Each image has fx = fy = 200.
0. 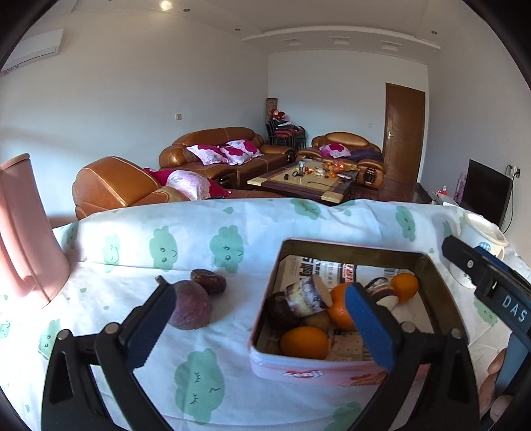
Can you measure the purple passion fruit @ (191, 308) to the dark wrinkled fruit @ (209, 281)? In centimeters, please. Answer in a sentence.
From the purple passion fruit @ (191, 308) to the dark wrinkled fruit @ (209, 281) it is 4.7 cm.
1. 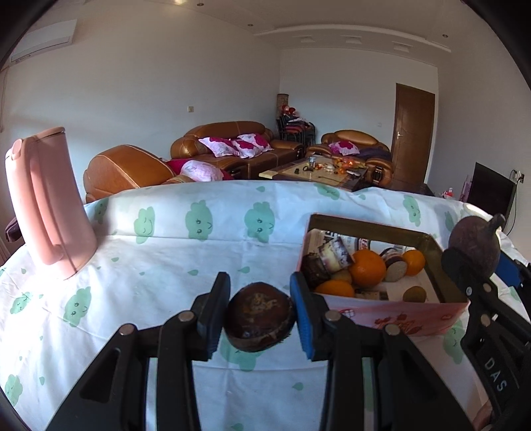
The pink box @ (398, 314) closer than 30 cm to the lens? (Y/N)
Y
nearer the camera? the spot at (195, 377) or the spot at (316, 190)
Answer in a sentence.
When the spot at (195, 377) and the spot at (316, 190) are compared by distance to the camera, the closer is the spot at (195, 377).
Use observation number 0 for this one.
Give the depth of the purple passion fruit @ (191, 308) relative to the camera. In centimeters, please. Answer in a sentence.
From the lens, the purple passion fruit @ (191, 308) is about 16.0 cm away.
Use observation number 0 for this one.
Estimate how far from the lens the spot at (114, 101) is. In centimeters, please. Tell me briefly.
The scene depth at the spot at (114, 101) is 147.4 cm.
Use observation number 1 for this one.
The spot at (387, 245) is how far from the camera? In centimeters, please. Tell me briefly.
The spot at (387, 245) is at a depth of 26.2 cm.
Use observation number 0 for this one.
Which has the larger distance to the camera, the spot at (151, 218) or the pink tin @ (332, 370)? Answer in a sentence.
From the camera's viewpoint, the farther of the spot at (151, 218) and the pink tin @ (332, 370) is the spot at (151, 218).
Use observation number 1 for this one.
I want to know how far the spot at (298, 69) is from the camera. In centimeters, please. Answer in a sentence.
Looking through the camera, the spot at (298, 69) is about 348.0 cm away.
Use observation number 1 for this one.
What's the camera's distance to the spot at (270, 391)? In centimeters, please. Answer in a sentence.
Seen from the camera, the spot at (270, 391) lies at a depth of 11.7 cm.
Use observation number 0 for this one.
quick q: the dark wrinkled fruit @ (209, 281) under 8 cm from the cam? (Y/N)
N
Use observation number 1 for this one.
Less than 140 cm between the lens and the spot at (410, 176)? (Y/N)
N
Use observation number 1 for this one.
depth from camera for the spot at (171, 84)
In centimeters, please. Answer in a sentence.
From the lens, the spot at (171, 84) is about 195.0 cm away.
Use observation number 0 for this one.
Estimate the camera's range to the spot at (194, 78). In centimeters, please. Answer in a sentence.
From the lens, the spot at (194, 78) is about 229.0 cm away.
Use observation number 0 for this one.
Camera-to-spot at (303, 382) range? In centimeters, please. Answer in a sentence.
In camera coordinates, the spot at (303, 382) has a depth of 12.4 cm.
